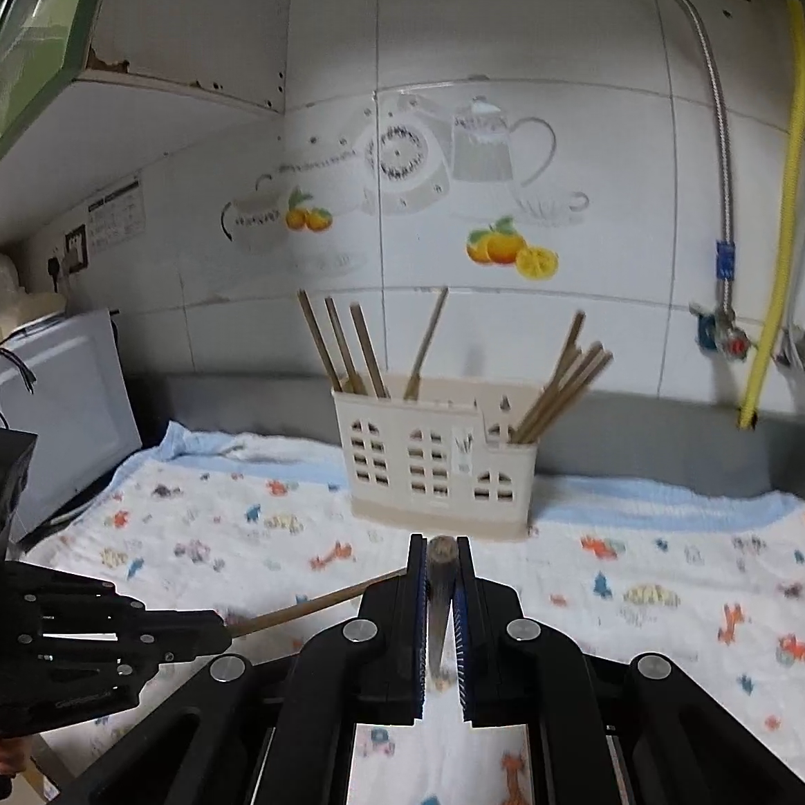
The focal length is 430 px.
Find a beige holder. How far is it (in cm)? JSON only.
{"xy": [432, 463], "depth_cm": 39.4}
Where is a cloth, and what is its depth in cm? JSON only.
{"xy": [759, 597], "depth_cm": 30.0}
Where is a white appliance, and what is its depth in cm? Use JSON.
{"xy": [79, 410], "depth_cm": 46.0}
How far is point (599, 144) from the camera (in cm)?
34.3
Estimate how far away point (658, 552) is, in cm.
38.0
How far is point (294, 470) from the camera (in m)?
0.533
